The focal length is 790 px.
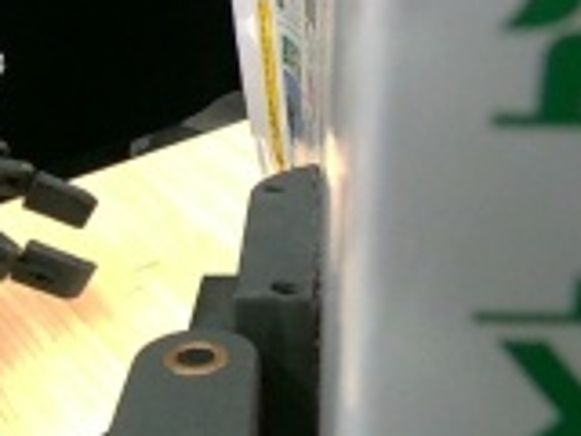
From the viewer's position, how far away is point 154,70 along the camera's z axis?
5.476 feet

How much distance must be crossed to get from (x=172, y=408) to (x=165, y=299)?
0.443m

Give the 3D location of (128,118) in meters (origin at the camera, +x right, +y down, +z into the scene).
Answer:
(-0.342, -0.214, 1.688)

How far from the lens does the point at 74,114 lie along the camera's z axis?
160.7 centimetres

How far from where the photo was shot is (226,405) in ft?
0.224

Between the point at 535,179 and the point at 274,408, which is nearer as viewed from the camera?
the point at 535,179

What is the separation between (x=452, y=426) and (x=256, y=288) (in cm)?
4.0

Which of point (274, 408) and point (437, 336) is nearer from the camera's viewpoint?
point (437, 336)

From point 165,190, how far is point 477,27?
23.43 inches

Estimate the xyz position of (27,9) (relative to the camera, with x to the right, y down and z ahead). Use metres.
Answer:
(-0.472, -0.377, 1.418)

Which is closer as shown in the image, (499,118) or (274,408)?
(499,118)

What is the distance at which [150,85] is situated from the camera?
66.08 inches

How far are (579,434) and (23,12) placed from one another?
150.9cm

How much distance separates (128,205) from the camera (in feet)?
1.990

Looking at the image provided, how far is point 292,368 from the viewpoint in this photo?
0.082 meters

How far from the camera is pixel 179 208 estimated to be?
59.9 cm

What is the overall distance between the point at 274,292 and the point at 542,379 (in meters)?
0.042

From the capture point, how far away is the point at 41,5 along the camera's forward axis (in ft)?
4.710

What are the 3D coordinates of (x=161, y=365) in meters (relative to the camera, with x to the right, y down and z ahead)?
(-0.012, 0.013, 0.074)

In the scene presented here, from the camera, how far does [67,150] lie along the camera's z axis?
1.637m
